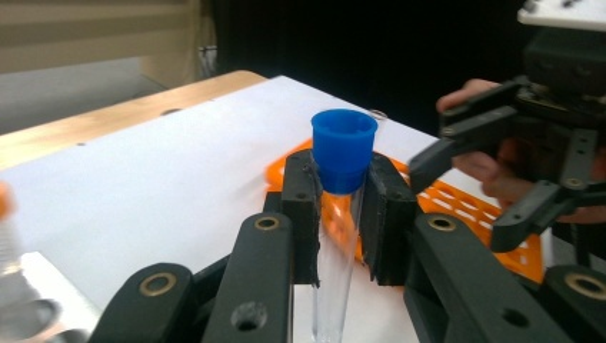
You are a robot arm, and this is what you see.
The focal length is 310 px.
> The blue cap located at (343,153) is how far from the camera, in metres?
0.088 m.
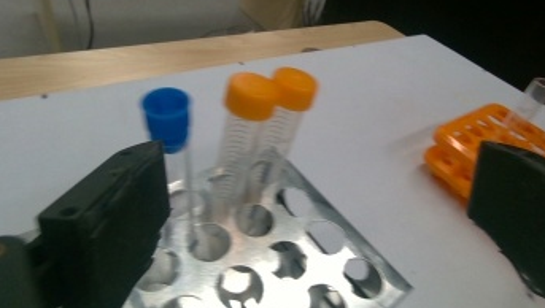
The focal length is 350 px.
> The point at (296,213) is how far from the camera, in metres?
0.166 m.
